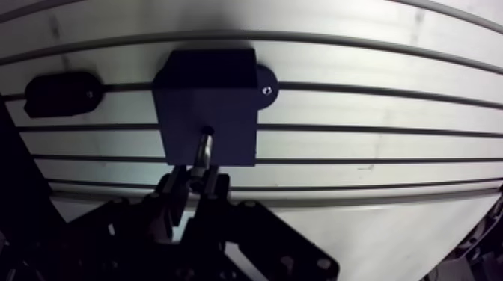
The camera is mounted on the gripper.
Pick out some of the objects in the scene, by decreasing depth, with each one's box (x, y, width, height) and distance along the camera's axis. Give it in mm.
- black plastic part: [0, 98, 65, 156]; 323 mm
- black plastic part: [257, 65, 22, 44]; 256 mm
- black plastic part: [25, 72, 80, 46]; 247 mm
- black plastic part: [152, 49, 111, 117]; 190 mm

